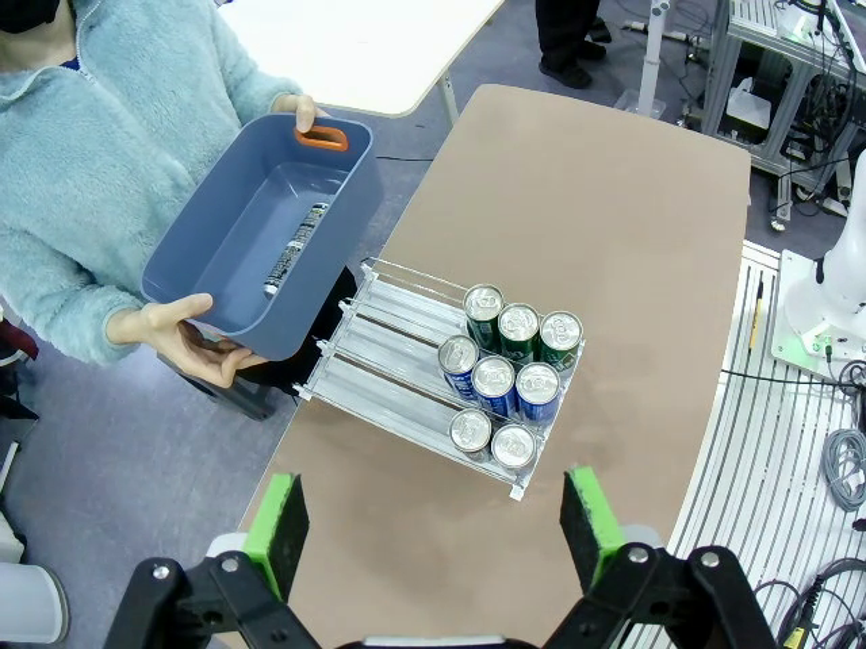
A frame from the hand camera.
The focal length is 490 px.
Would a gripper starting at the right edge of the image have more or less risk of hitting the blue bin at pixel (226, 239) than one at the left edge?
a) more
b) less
b
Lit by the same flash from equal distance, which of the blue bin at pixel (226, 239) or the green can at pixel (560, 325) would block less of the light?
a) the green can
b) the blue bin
a
